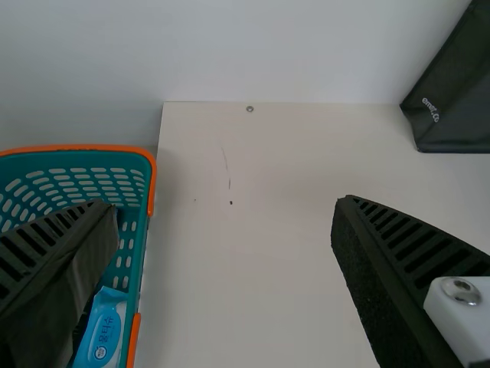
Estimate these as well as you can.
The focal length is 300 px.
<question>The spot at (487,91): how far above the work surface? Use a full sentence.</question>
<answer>Relative to the work surface, the height of the spot at (487,91) is 0.134 metres.</answer>
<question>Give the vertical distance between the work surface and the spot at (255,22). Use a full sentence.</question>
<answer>Measured up from the work surface, the spot at (255,22) is at 0.164 metres.</answer>
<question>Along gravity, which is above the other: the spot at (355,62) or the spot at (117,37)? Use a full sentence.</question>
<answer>The one that's higher is the spot at (117,37).</answer>
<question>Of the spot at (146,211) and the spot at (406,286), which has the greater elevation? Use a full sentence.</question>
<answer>The one that's higher is the spot at (406,286).</answer>
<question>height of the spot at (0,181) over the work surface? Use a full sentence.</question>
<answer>Relative to the work surface, the height of the spot at (0,181) is 0.017 metres.</answer>
